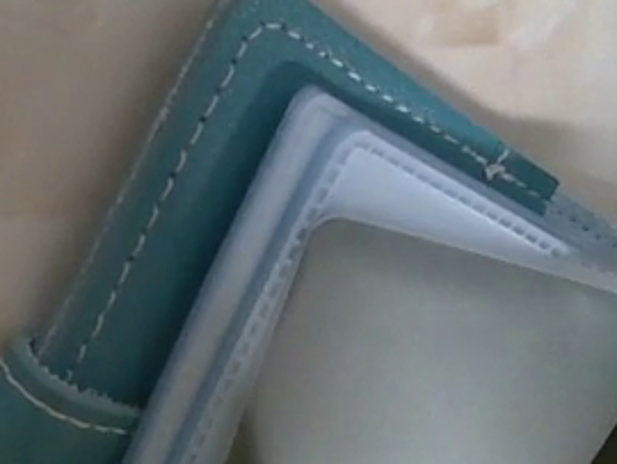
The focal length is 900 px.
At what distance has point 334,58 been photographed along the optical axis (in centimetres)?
9.2

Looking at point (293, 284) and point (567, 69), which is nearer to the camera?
point (293, 284)

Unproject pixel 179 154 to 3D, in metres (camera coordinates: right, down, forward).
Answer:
(-0.012, -0.007, 0.085)

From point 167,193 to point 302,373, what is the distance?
0.026 metres

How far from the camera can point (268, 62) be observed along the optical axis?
0.087m

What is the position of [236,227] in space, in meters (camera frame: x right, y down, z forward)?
(-0.007, 0.000, 0.087)

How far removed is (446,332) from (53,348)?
4.6 cm

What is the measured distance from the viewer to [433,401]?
0.355 ft

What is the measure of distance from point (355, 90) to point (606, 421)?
56 millimetres

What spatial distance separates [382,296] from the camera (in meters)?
0.100

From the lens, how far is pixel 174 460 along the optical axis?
90 mm

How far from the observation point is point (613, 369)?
117 mm

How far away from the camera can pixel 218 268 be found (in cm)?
8.7

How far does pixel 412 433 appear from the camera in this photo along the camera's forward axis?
0.355ft

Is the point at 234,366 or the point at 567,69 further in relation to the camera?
the point at 567,69

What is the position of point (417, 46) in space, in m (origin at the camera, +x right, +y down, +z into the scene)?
(0.012, -0.021, 0.106)

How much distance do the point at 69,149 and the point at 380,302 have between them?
38 mm

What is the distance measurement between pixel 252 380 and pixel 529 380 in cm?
3.8

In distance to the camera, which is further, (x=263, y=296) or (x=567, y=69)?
(x=567, y=69)

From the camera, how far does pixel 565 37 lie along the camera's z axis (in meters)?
0.122
